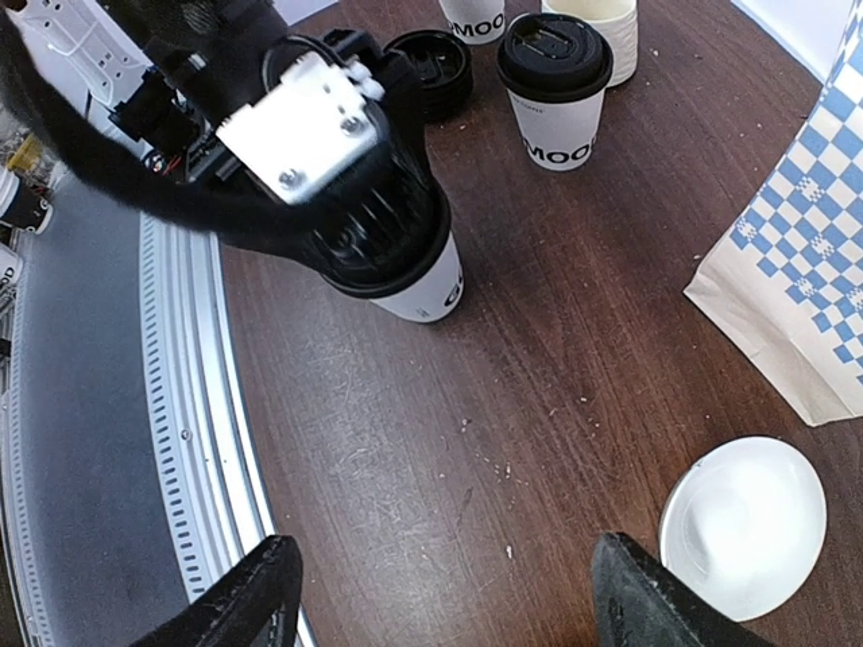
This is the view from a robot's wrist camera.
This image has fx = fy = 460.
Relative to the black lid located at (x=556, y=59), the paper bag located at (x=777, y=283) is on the right in the image.
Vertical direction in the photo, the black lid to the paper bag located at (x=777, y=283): down.
